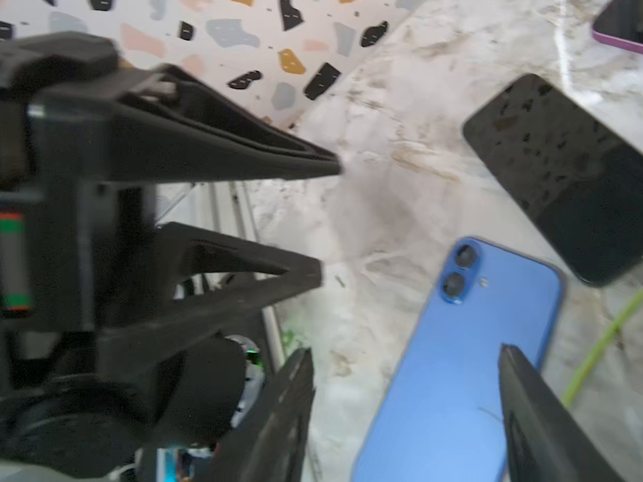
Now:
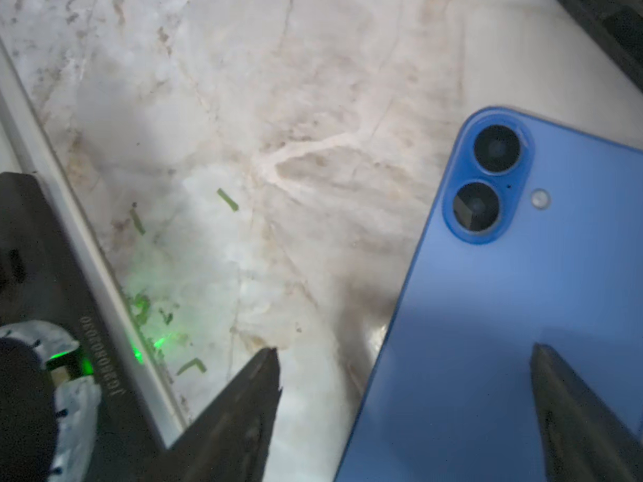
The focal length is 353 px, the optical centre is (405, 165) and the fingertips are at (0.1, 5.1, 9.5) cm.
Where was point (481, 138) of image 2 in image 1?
[458, 251]
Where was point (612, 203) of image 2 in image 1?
[516, 284]
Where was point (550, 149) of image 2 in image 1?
[490, 257]
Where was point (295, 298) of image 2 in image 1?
[364, 335]
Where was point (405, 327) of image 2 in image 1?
[414, 347]
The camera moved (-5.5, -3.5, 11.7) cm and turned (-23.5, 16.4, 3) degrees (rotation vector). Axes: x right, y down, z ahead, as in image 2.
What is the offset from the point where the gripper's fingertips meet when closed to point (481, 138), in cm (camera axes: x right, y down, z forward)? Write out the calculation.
Match in image 1: (458, 251)
Lens distortion: small
Corrected for the turn = (458, 251) rotated by (23.5, -16.4, -3) degrees = (355, 103)
Parallax in x = 355 − 481 = -126 px
Pixels from centre = 355 − 405 = -50 px
Depth = (focal length × move right − pixels from centre × move ahead) / parallax = (353 × (-5.5) − (-50) × 11.7) / (-126) = (-1941.5 − (-585)) / (-126) = -1356.5 / (-126) = 10.8 cm
Right of the camera = (x − centre x) × depth / focal length = (481 − 405) × 10.8 / 353 = 2.3 cm
Down from the camera = (y − centre y) × depth / focal length = (138 − 165) × 10.8 / 353 = -0.8 cm
From the fingertips = (right, down, depth) − fingertips = (2.3, -0.8, 10.8) − (0.1, 5.1, 9.5) = (2.2, -5.9, 1.3) cm
Between the fingers? no
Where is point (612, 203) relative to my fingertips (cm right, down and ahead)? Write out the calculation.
Match in image 1: (516, 284)
Lens distortion: small
Corrected for the turn = (516, 284) rotated by (23.5, -16.4, -3) degrees = (410, 129)
Parallax in x = 410 − 612 = -202 px
Pixels from centre = 410 − 405 = 5 px
Depth = (focal length × move right − pixels from centre × move ahead) / parallax = (353 × (-5.5) − 5 × 11.7) / (-202) = (-1941.5 − 58.5) / (-202) = -2000 / (-202) = 9.9 cm
Right of the camera = (x − centre x) × depth / focal length = (612 − 405) × 9.9 / 353 = 5.8 cm
Down from the camera = (y − centre y) × depth / focal length = (203 − 165) × 9.9 / 353 = 1.1 cm
From the fingertips = (right, down, depth) − fingertips = (5.8, 1.1, 9.9) − (0.1, 5.1, 9.5) = (5.7, -4.0, 0.4) cm
Between the fingers? no
